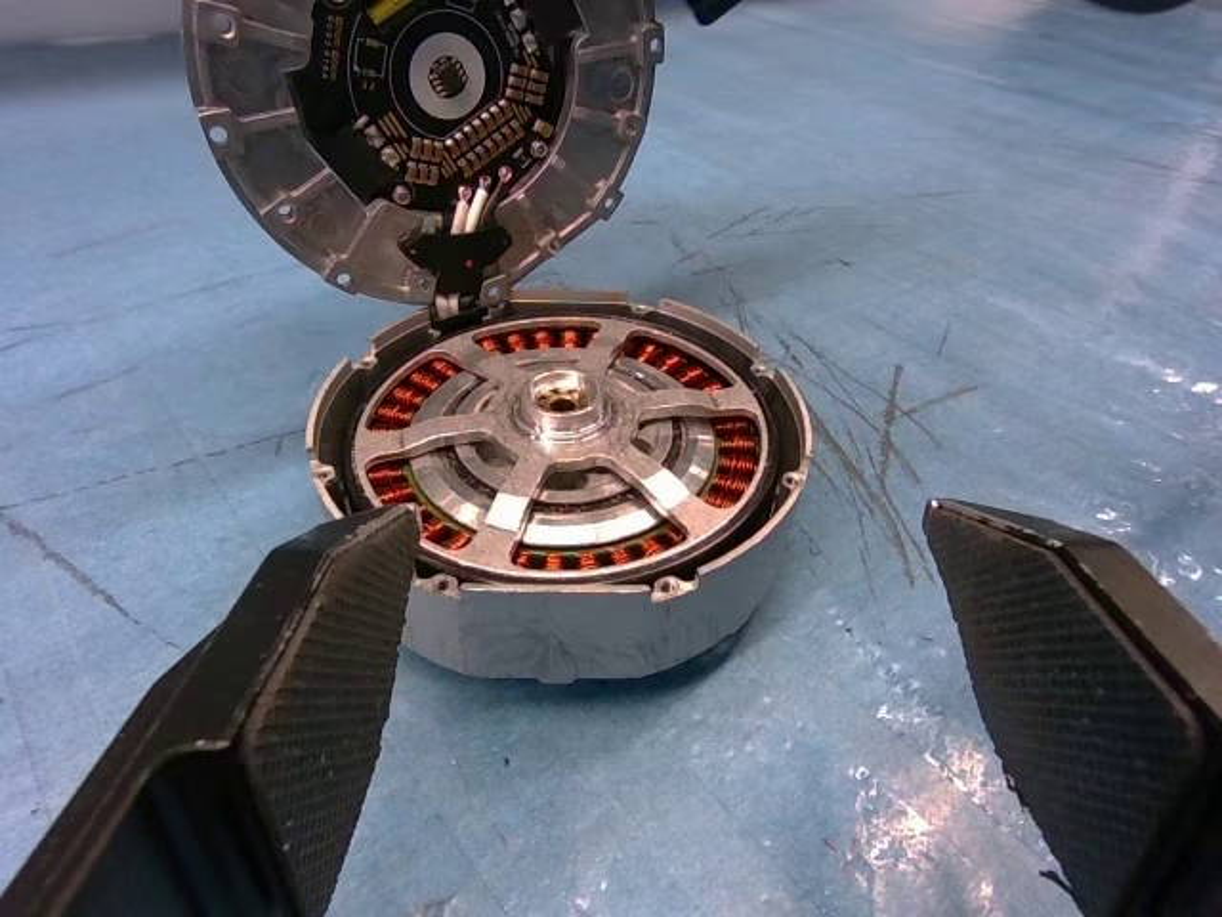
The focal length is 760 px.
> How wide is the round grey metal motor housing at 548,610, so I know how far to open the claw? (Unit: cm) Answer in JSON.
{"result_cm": 8.4}
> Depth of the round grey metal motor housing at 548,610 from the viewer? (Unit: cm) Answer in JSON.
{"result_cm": 11.4}
